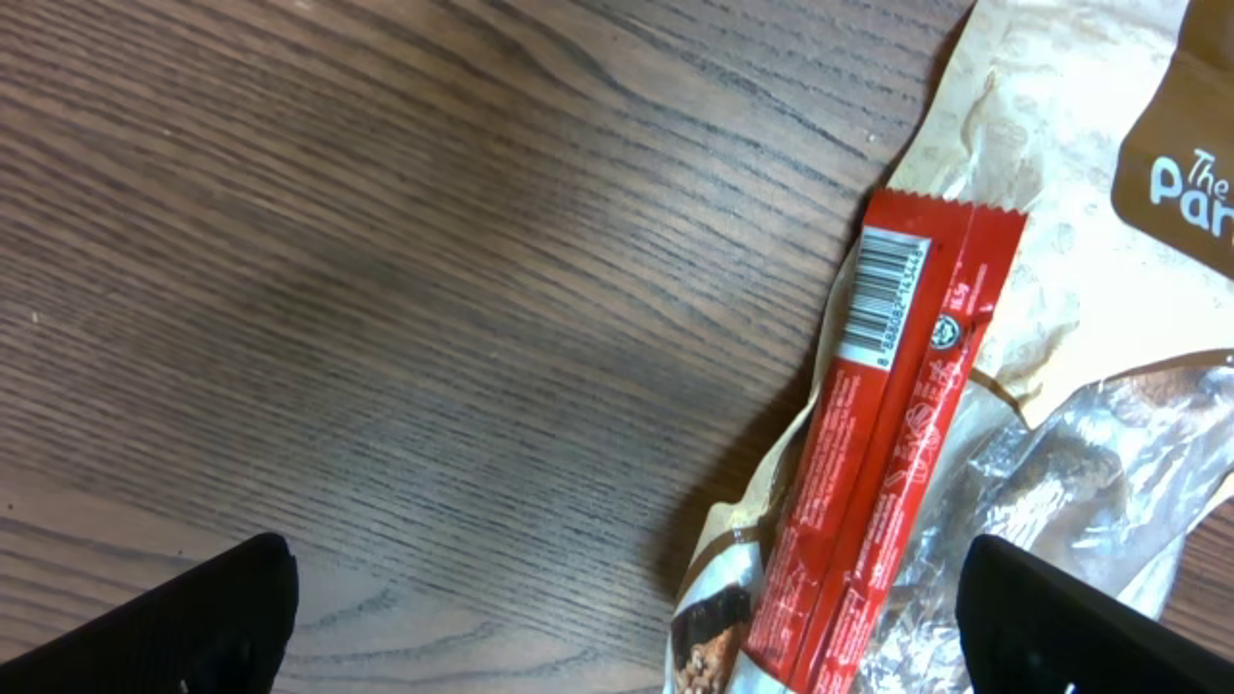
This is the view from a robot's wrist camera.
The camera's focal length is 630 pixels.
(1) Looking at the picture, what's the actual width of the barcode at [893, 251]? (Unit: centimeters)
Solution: 1.2 centimeters
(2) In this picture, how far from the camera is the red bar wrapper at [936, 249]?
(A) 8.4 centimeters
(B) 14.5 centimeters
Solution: (B)
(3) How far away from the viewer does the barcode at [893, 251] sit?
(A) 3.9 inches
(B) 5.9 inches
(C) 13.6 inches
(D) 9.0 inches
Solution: (B)
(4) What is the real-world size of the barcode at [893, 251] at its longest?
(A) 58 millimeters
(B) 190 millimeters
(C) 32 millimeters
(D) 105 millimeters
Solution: (C)
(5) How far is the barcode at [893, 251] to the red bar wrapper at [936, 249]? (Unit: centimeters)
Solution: 0.9 centimeters
